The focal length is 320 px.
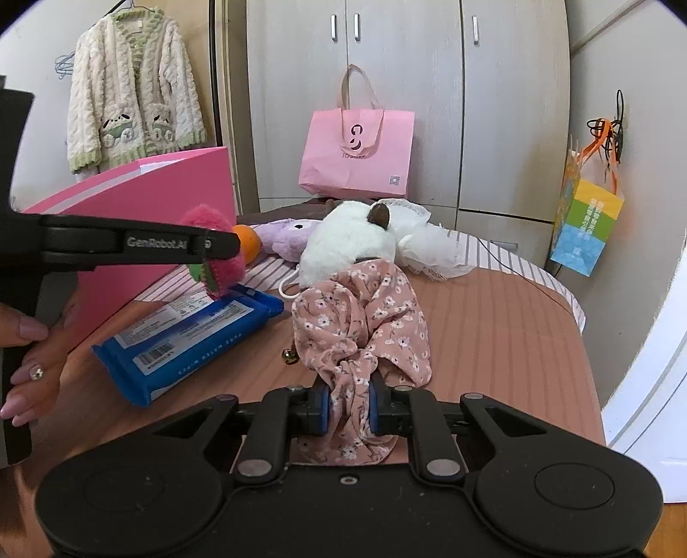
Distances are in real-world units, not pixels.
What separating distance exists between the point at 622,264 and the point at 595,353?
0.650 ft

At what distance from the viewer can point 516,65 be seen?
64.5 centimetres

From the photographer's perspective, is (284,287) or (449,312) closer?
(449,312)

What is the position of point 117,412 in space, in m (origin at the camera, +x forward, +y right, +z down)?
(0.153, -0.143, 0.068)

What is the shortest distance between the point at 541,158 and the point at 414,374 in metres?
0.989

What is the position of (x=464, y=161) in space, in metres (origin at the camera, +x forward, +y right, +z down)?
(0.866, 0.356, -0.434)

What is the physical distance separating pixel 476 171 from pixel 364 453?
0.969m

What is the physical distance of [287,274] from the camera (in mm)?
293

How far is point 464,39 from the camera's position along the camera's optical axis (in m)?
0.648

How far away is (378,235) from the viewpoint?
0.723 feet

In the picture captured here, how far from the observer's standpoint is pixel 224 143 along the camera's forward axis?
112.1 cm

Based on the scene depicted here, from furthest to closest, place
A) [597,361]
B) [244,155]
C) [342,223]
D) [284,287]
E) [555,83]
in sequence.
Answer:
1. [244,155]
2. [555,83]
3. [597,361]
4. [284,287]
5. [342,223]

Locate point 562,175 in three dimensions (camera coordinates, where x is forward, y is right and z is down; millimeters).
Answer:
(789, 681, -405)

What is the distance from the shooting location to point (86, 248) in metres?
0.095

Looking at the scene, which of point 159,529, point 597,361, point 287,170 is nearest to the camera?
point 159,529

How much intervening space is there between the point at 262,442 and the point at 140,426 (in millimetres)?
137

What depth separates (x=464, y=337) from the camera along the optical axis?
21.6 cm

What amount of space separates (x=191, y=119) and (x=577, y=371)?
4.285 ft

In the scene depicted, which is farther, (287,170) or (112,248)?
(287,170)

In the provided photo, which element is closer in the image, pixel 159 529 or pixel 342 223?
pixel 159 529

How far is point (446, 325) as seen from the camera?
228mm

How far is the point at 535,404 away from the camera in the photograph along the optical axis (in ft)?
0.536

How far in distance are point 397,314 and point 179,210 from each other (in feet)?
0.885
